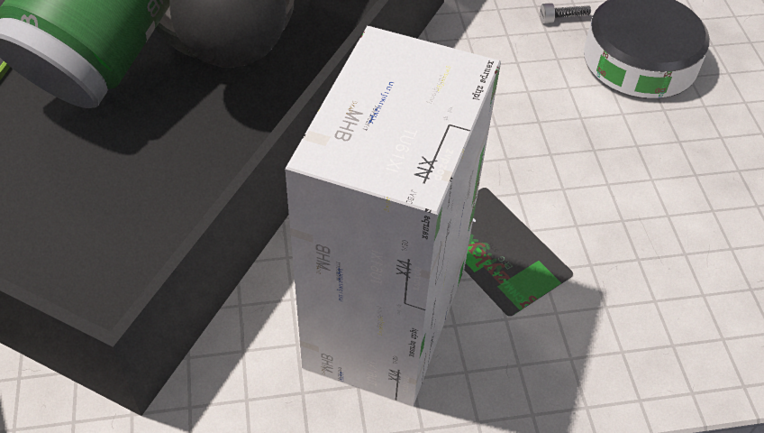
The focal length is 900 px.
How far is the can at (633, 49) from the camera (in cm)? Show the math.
True size ≈ 8.5 cm
Opposite edges: (584, 49), (707, 49)
Size in pixels = 707 − 584 = 123 px
Distance from the camera = focal length × true size ÷ size in pixels = 900 × 8.5 ÷ 123 = 62.2 cm
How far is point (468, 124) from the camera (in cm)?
39.0
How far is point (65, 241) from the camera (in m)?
0.554
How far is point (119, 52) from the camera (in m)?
0.564
